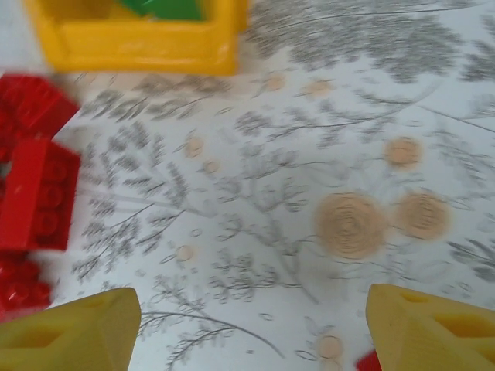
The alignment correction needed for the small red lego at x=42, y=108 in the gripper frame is 135 millimetres to the left and 35 millimetres up.
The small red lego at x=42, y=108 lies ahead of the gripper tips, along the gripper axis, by 128 millimetres.
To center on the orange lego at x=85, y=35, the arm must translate left.
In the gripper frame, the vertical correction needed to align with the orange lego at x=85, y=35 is 77 millimetres up.
